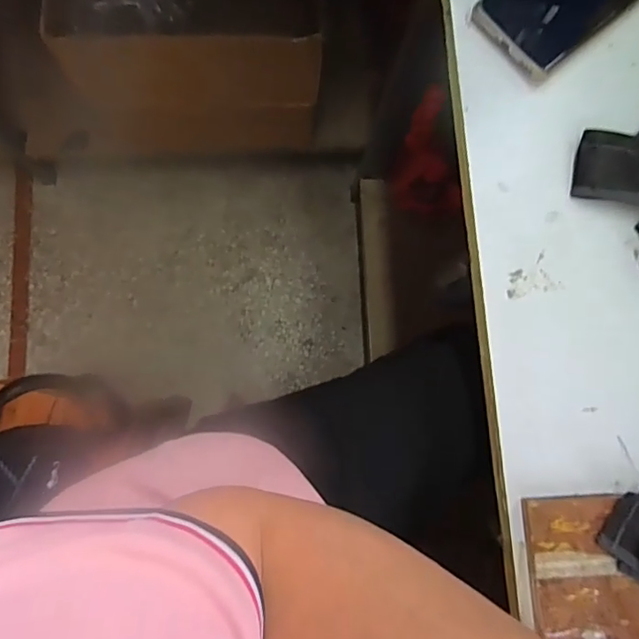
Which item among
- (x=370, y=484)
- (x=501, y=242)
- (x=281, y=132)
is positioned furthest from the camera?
(x=281, y=132)

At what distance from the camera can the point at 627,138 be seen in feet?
1.18

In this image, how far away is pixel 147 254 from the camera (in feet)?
3.60

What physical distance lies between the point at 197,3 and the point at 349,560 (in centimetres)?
96.2

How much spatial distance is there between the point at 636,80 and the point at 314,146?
0.66m

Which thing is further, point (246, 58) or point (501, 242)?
point (246, 58)

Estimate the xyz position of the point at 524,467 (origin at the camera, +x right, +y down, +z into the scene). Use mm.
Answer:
(132, 95, 347)

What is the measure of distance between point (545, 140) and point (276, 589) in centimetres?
34.2

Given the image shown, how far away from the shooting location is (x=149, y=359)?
1094 millimetres

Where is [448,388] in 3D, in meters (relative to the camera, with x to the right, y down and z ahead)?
(0.107, 0.057, 0.438)

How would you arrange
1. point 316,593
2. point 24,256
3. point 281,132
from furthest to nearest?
point 24,256
point 281,132
point 316,593

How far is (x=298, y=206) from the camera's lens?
1.12 metres

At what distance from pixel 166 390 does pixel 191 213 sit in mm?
396

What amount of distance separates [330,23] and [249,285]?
536 millimetres

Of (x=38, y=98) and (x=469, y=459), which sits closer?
(x=469, y=459)

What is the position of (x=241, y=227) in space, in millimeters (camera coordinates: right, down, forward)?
(-179, -209, 1111)

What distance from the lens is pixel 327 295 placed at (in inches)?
43.57

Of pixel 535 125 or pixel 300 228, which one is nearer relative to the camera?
pixel 535 125

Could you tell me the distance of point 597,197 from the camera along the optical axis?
1.187 feet

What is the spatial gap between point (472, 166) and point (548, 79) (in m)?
0.09

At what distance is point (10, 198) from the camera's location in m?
1.07

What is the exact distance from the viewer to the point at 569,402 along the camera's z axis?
0.36 metres

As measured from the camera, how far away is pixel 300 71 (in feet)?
2.40
